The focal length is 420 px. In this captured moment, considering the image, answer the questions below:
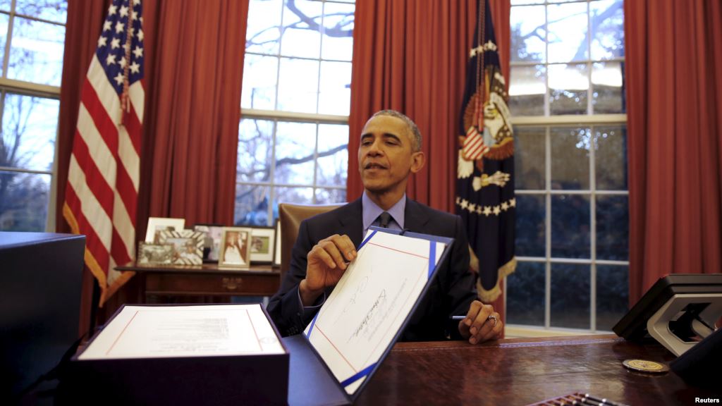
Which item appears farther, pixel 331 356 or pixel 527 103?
pixel 527 103

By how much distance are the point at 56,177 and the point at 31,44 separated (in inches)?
36.1

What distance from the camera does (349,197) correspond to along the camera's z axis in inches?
120

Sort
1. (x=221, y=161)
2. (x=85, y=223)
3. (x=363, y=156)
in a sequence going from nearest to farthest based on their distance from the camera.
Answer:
(x=363, y=156) → (x=85, y=223) → (x=221, y=161)

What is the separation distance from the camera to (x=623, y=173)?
3105 mm

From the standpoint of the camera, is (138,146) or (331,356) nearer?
(331,356)

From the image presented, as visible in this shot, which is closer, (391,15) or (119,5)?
(119,5)

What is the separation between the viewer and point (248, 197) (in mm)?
3186

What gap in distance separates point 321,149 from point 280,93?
55 cm

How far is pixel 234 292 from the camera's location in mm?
2311

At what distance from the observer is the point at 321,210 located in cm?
193

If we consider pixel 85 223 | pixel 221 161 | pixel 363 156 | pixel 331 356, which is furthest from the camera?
pixel 221 161

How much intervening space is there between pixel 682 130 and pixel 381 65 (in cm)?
209

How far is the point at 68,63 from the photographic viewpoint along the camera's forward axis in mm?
2697

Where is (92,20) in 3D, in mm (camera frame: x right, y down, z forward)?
(-1769, -1202, 2742)

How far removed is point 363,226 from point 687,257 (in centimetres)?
247

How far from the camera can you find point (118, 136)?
262 cm

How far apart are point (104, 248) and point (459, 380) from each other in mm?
2501

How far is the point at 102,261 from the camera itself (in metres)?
2.49

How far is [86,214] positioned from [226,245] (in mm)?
846

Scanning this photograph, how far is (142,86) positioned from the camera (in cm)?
268

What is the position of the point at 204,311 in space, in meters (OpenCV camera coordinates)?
(-0.25, 0.17, 0.65)

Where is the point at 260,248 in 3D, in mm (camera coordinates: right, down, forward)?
(-639, 289, 2646)
